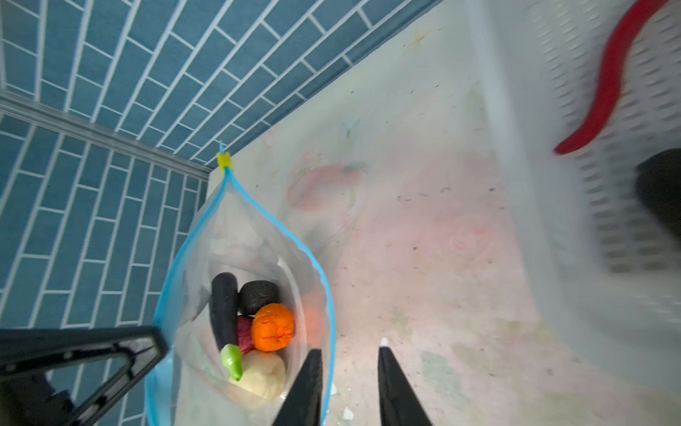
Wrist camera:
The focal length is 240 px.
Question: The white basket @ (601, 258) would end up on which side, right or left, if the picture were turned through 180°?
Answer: Left.

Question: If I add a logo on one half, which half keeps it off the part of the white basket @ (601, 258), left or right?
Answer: Left.

